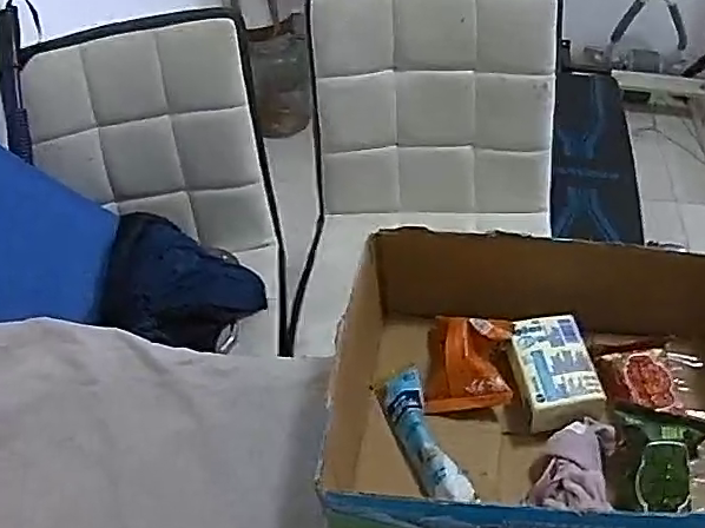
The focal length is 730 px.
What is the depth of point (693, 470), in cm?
59.0
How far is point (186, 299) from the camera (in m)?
1.072
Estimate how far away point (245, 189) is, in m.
1.140
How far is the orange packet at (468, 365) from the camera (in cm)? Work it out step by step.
Physical size ~ 7.9 cm
Endpoints: (468, 318), (468, 410)
Apparent size = 410 - 318 = 92 px
Depth = focal length * physical size / apparent size = 730 * 7.9 / 92 = 62.7 cm
